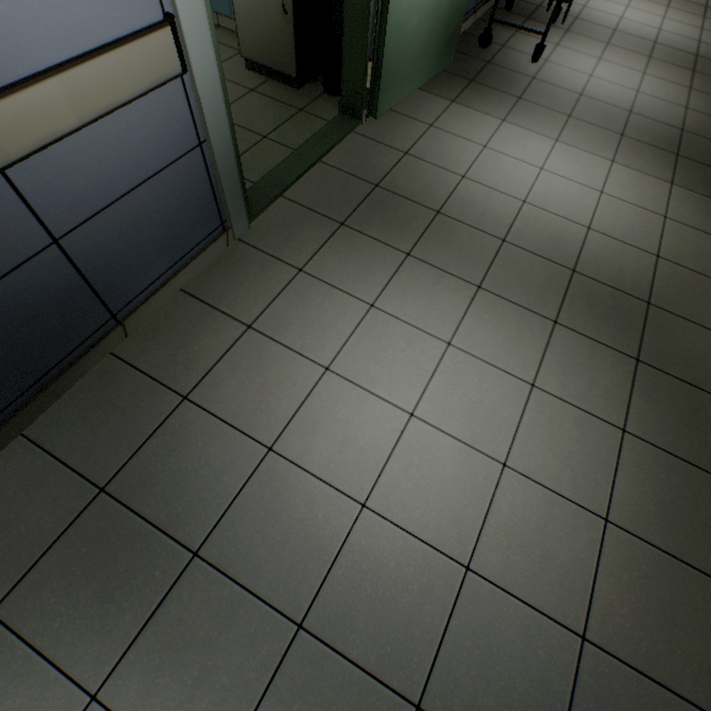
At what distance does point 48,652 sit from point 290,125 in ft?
11.4

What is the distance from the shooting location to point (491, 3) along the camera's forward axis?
4.81 m

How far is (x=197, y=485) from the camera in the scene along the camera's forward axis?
1731 mm

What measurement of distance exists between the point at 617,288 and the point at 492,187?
117 cm

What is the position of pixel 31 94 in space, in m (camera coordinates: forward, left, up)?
(1.22, 0.99, 0.80)

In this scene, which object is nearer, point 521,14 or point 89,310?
point 89,310

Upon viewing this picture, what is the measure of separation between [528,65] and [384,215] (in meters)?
3.02

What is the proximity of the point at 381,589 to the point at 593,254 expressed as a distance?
2.51m

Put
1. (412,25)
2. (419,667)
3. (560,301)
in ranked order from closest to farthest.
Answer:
(419,667)
(560,301)
(412,25)

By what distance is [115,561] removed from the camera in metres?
1.57

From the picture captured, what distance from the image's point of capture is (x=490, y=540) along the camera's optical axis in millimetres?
1694

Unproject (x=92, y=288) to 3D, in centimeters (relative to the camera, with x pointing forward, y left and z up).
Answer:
(178, 118, 30)

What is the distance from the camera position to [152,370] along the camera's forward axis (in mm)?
1996

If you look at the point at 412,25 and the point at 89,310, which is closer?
the point at 89,310

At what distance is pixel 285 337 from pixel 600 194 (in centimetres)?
275

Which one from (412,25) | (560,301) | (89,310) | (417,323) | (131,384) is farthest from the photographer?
(412,25)

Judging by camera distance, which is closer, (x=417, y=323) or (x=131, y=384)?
(x=131, y=384)

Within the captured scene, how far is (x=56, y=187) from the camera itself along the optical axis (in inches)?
57.3

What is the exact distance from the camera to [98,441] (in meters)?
1.80

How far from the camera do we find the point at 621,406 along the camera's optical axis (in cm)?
208

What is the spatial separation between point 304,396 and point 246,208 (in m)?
1.27

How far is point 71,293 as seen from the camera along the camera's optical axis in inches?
67.2

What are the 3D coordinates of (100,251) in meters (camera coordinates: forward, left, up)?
(1.73, 1.11, 0.46)
